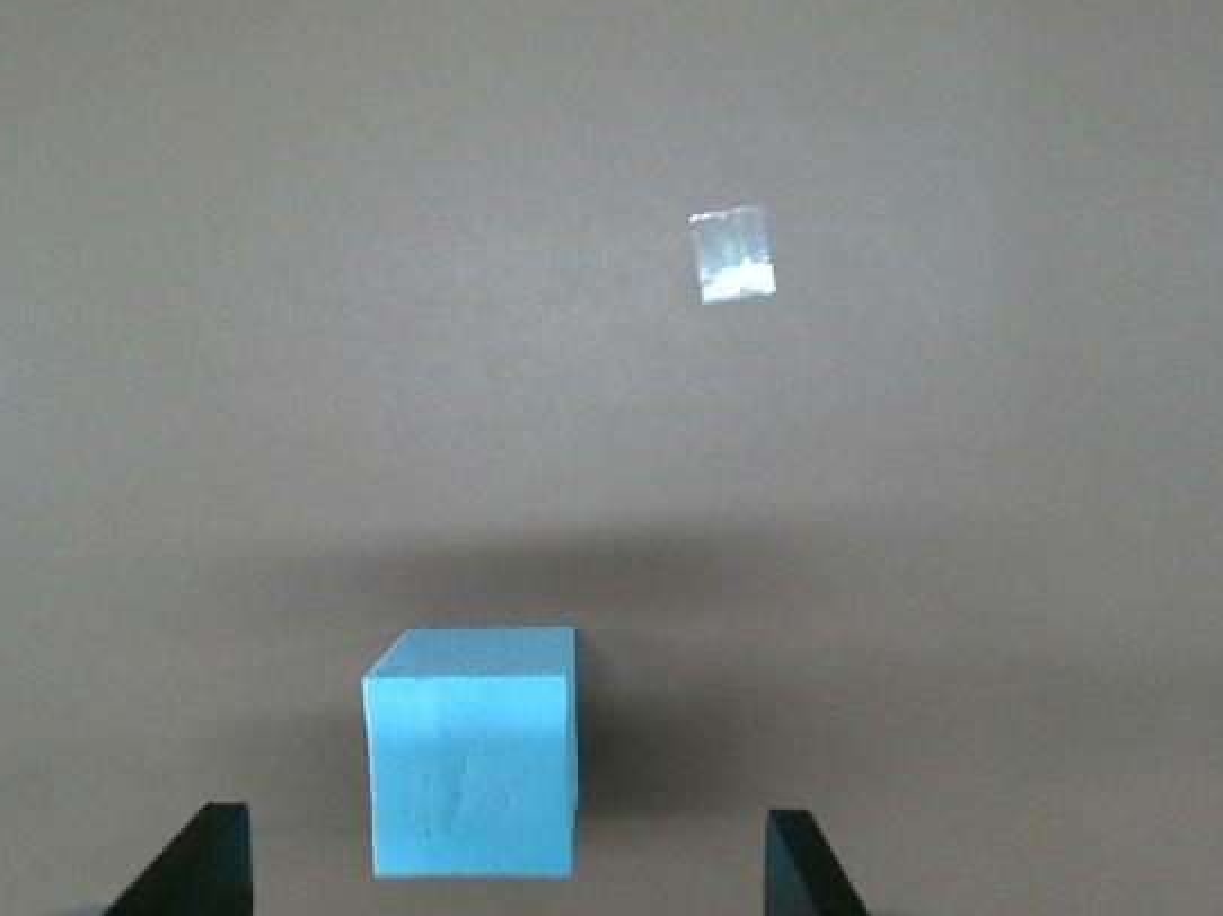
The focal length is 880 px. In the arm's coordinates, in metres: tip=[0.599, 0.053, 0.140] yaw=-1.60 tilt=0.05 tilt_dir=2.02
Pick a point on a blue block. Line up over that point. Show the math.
Blue block: pixel (465, 705)
Spot straight below the gripper: (544, 679)
Error right in the picture ≈ -0.023 m
Error up in the picture ≈ -0.007 m
Picture right, in the arm's axes = (cos(yaw), sin(yaw)) = (cos(-1.60), sin(-1.60)) = (-0.029, -1.000)
Picture up, in the arm's axes = (-sin(yaw), cos(yaw)) = (1.000, -0.029)
Move = error right × picture right + error up × picture up = -0.023 × (-0.029, -1.000) + (-0.007) × (1.000, -0.029) = (-0.006, 0.023) m
Goal = tip + move = (0.599, 0.053) + (-0.006, 0.023) = (0.593, 0.076) m
Length of the move = √((-0.006)² + 0.023²) = 0.024 m
Lined up already (within 0.02 m)? 0.024 ≥ 0.02, so no
